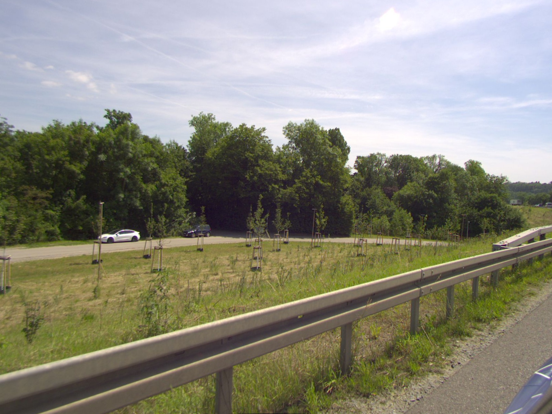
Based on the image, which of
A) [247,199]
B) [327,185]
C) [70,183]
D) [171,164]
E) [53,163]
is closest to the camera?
[53,163]

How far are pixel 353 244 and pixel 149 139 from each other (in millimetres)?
31722

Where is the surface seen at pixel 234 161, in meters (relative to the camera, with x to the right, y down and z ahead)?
(-6.39, -6.68, 52.22)

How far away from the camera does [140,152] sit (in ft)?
139

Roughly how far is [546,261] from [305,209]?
4994cm

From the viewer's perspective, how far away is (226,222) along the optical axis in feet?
196

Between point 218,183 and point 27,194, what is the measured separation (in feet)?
98.0

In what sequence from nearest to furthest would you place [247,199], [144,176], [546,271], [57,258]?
[546,271]
[57,258]
[144,176]
[247,199]

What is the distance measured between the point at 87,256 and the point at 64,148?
1852 centimetres

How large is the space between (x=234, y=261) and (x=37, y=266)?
15084mm

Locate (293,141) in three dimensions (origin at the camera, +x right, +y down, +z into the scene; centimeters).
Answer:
(322, -1141, 6175)

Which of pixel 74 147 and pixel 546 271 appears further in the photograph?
pixel 74 147

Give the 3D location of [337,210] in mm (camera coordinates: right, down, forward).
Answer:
(10668, 664, 59697)

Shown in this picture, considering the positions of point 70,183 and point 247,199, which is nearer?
point 70,183

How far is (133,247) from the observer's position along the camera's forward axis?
1457 inches

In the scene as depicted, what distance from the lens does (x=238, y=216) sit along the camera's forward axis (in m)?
62.1

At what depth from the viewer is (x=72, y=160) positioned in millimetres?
41019

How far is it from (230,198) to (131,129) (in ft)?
68.5

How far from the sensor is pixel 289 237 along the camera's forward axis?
5367 cm

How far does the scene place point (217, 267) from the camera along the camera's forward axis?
2323 cm

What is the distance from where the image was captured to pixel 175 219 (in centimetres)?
5004

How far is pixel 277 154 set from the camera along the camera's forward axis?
56811 mm

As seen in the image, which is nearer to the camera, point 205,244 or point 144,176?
point 205,244
